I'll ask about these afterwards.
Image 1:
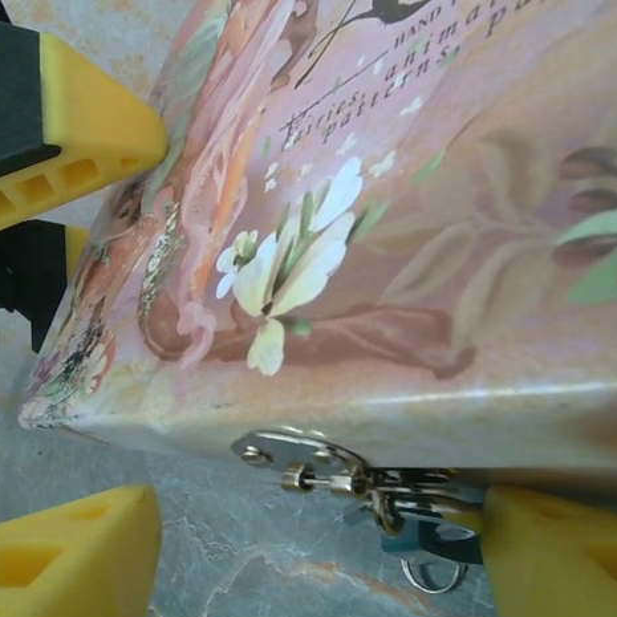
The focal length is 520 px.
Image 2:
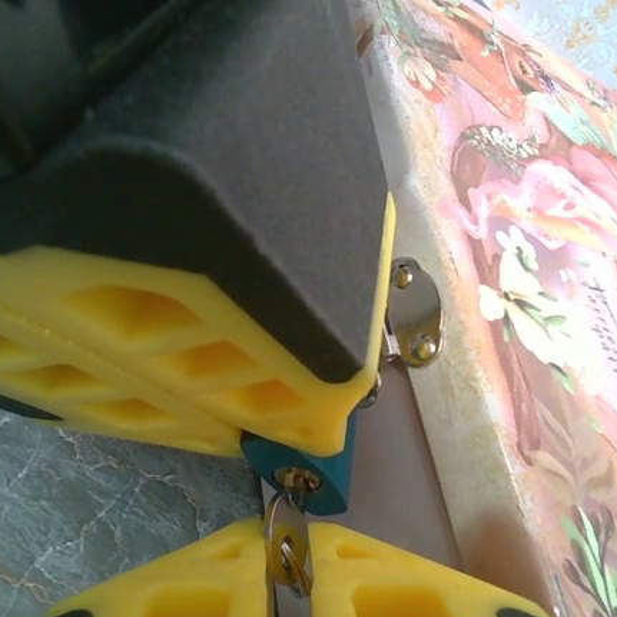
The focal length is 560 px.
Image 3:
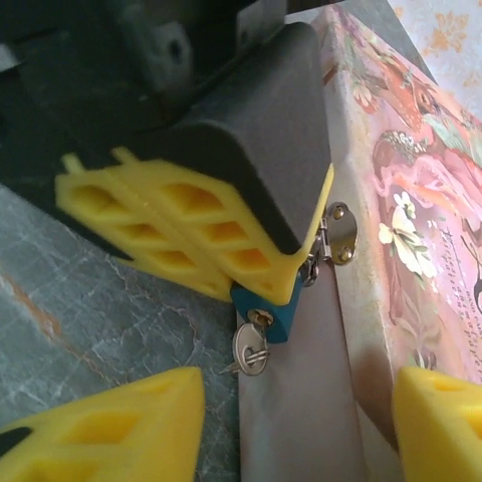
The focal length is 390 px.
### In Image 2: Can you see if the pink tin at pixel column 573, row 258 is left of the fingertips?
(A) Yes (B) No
(B) No

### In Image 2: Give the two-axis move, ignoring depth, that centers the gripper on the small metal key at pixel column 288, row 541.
0.1 centimeters to the left, then 0.8 centimeters up

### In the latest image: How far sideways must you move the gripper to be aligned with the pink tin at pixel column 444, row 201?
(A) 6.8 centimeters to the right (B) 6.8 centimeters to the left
(A) 6.8 centimeters to the right

